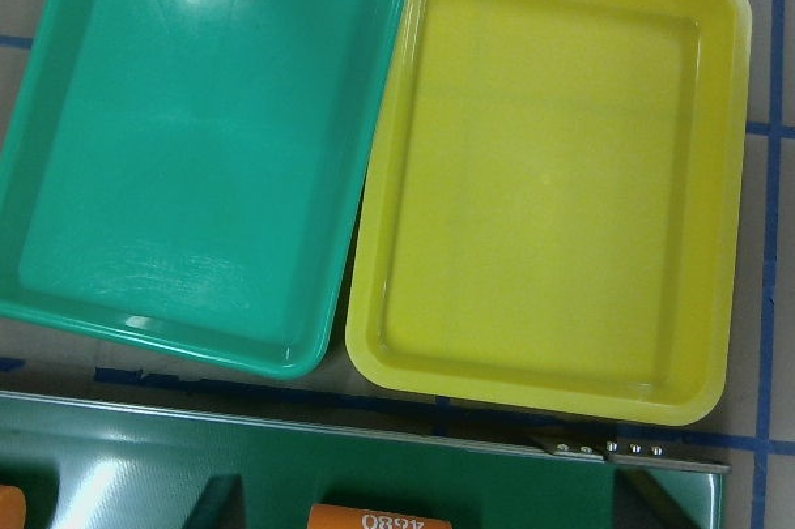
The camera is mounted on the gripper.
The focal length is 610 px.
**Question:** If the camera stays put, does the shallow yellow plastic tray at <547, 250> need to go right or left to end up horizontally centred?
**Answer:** Left.

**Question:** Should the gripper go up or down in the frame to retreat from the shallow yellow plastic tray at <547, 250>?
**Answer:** Down.

